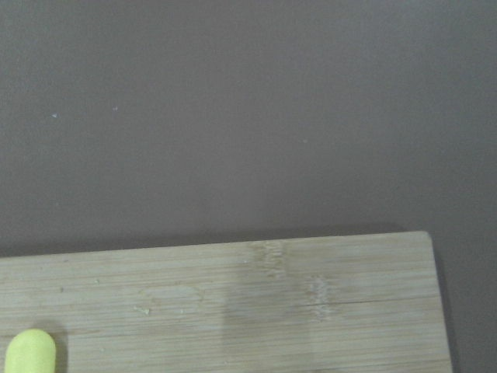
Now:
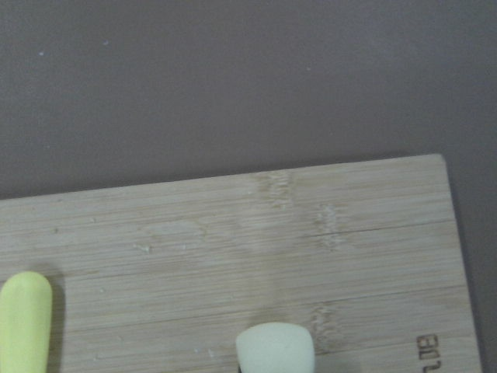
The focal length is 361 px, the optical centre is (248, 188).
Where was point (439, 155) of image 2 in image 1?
[426, 233]
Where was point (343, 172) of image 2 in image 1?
[335, 245]
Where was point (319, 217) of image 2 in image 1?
[311, 288]
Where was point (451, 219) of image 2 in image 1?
[435, 294]
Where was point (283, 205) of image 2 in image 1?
[277, 274]
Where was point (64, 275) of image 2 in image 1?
[67, 333]
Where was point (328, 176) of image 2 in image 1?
[320, 248]
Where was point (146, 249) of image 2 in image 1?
[146, 311]
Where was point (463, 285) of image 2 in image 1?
[445, 359]
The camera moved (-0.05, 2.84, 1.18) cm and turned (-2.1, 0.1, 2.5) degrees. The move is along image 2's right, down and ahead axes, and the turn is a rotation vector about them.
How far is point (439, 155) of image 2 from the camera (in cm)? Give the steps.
Match in image 1: (426, 233)
Lens distortion: small
With the camera's turn undone = (426, 233) rotated by (2.1, -0.1, -2.5) degrees = (426, 212)
Shift in y = 212 − 155 = 57 px
Pixels from centre = 212 − 188 = 24 px
Depth = (focal length × move down − pixels from centre × move ahead) ÷ shift = (361 × 2.84 − 24 × 1.18) ÷ 57 = (1025.24 − 28.32) ÷ 57 = 996.92 ÷ 57 = 17.5 cm
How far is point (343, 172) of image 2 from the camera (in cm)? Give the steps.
Match in image 1: (335, 245)
Lens distortion: small
With the camera's turn undone = (335, 245) rotated by (2.1, -0.1, -2.5) degrees = (336, 228)
Shift in y = 228 − 172 = 56 px
Pixels from centre = 228 − 188 = 40 px
Depth = (focal length × move down − pixels from centre × move ahead) ÷ shift = (361 × 2.84 − 40 × 1.18) ÷ 56 = (1025.24 − 47.2) ÷ 56 = 978.04 ÷ 56 = 17.5 cm
